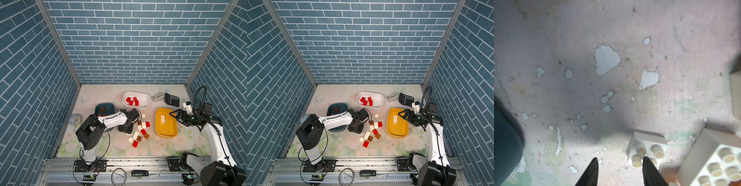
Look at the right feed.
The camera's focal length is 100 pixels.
- Along the hand's own axes, what displacement gets it to the small white brick located at (652, 144)?
- 3.0 cm to the right, 1.2 cm up, 0.7 cm forward
